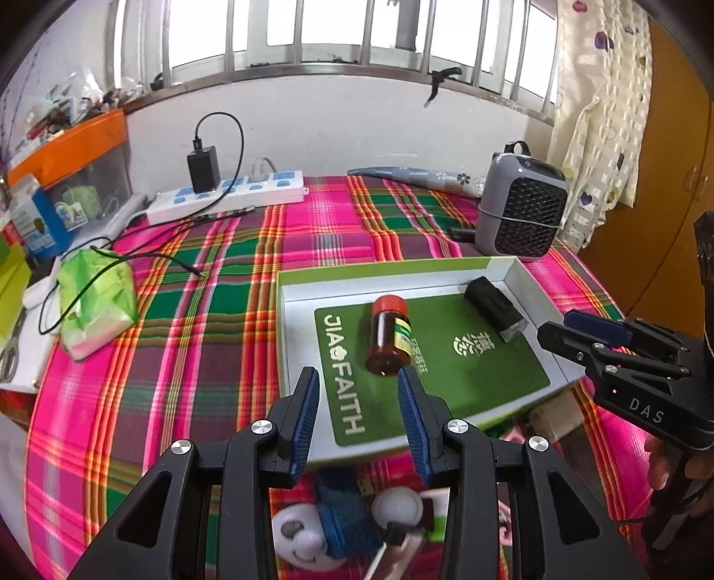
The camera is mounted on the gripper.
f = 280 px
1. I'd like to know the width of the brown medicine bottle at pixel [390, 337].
approximately 27mm
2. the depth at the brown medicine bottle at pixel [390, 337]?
approximately 176mm
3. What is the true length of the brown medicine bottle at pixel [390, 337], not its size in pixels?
approximately 58mm
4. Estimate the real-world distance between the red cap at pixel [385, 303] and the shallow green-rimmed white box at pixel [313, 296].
approximately 69mm
